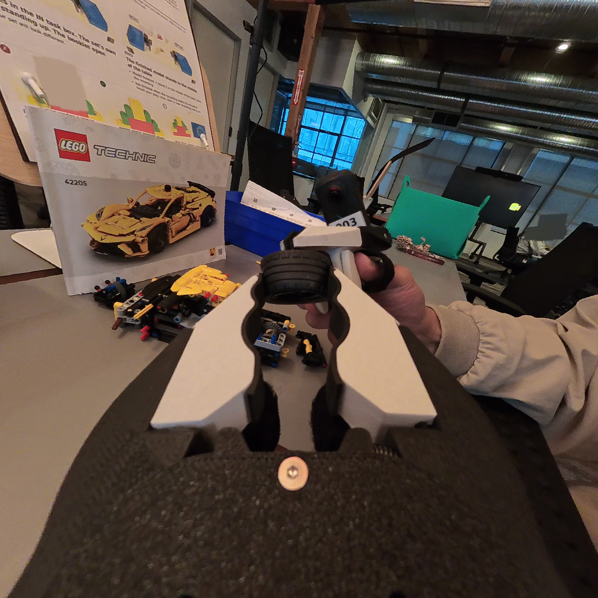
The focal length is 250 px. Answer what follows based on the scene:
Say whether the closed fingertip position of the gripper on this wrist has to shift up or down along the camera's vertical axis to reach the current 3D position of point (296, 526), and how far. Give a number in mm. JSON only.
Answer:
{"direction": "down", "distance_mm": 53}

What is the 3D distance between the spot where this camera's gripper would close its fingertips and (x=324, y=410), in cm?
16.2

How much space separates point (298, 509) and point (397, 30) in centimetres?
606.2

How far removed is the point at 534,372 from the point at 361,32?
6.312m

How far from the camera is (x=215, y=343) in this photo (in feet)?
0.282

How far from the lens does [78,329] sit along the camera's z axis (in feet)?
0.859

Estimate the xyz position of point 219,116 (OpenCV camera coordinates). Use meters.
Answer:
(-1.371, -3.124, 4.305)

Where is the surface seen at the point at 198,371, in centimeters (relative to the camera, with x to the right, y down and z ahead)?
(-3.0, 2.2, 7.5)

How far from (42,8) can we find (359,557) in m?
0.503

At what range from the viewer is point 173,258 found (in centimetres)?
41.2

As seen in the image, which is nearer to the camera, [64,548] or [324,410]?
[64,548]

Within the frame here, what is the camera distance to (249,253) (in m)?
0.592

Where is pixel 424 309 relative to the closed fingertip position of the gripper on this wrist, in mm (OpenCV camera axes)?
(126, 25, 99)

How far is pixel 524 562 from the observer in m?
0.042

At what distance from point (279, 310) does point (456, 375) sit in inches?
9.88

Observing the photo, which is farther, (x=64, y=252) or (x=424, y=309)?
(x=64, y=252)

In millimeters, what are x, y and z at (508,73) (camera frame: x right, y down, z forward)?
(3073, -3311, 3686)

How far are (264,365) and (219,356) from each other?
0.706 ft

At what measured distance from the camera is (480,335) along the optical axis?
0.974ft

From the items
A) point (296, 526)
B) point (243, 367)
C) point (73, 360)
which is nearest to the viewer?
point (296, 526)

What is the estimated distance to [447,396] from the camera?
0.226ft

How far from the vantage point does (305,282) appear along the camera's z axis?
129 mm

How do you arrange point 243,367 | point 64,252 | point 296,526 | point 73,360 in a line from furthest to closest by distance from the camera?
point 64,252 → point 73,360 → point 243,367 → point 296,526

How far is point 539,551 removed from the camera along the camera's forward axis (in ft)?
0.143

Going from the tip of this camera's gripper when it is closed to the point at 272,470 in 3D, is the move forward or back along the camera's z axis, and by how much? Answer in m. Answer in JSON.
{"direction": "back", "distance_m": 0.103}

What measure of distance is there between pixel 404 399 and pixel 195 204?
1.472 feet

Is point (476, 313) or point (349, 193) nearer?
point (349, 193)
